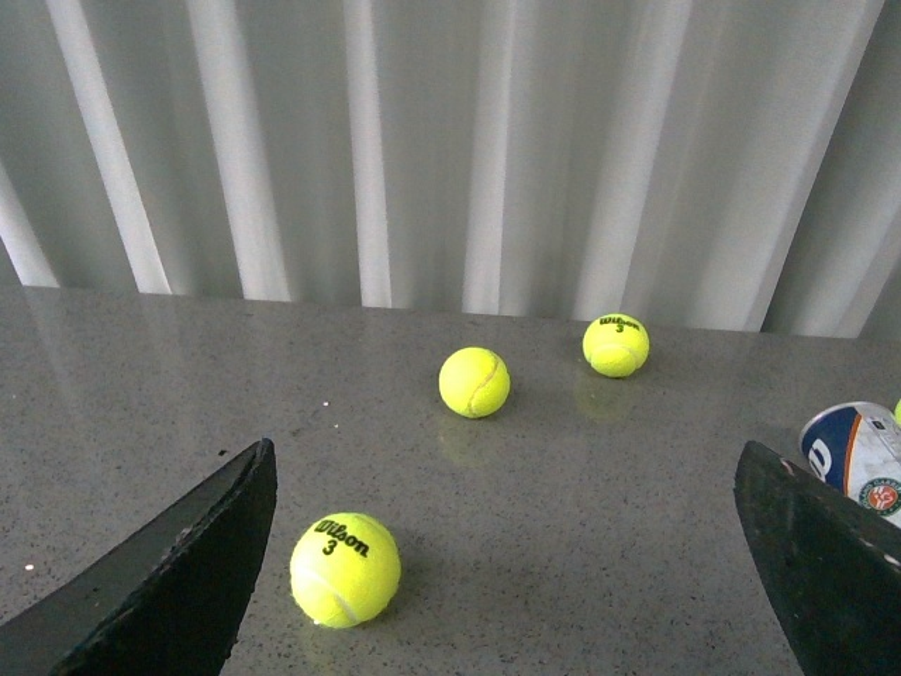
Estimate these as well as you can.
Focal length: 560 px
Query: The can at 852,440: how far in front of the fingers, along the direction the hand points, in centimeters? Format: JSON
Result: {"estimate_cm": 22.9}
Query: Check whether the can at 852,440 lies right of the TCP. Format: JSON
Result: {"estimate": true}
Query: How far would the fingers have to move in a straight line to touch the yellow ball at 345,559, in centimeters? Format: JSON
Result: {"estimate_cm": 25.4}
